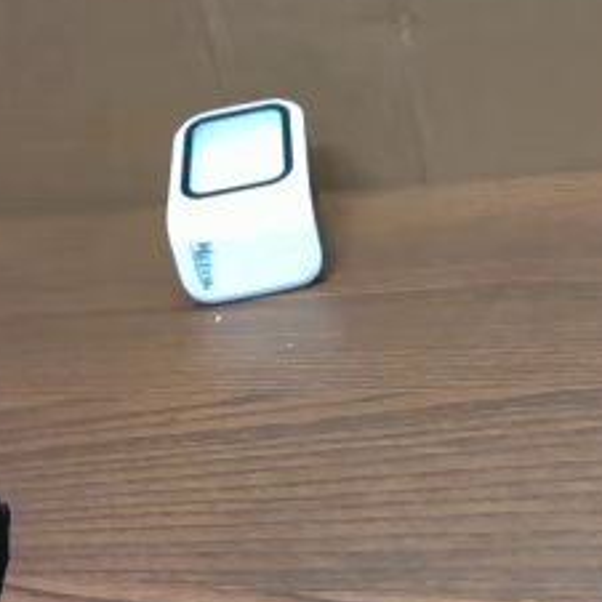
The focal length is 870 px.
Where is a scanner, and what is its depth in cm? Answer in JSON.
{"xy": [241, 203], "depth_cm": 52.6}
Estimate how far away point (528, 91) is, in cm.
61.5
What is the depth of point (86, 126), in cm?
71.0
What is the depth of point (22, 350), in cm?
53.6
